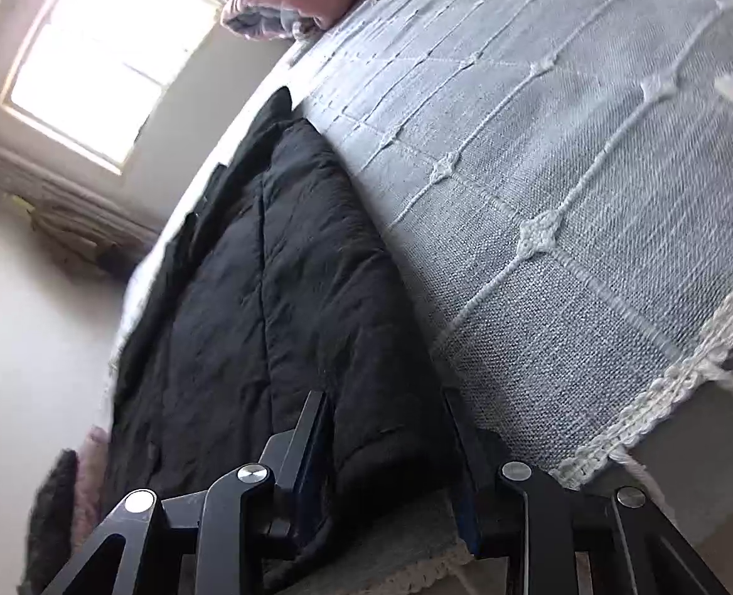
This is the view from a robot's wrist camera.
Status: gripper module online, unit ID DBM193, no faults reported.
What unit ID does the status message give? DBM193
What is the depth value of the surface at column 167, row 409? It's 305 mm away.
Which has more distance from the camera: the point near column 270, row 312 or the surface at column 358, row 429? the point near column 270, row 312
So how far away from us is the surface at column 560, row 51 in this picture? The camera is 142 mm from the surface at column 560, row 51.
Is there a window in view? Yes, a bright window is visible at the upper left.
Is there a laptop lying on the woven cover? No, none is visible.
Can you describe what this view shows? A two-fingered gripper is at the edge of a dark, padded piece of fabric lying on a grey-blue woven cover with raised diamond shapes and a pale fringed edge. The view is tilted, with pale walls and a bright window in the background.
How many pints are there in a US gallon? There are 8 US pints in a US gallon.
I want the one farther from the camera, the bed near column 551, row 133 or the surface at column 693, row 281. It would be the bed near column 551, row 133.
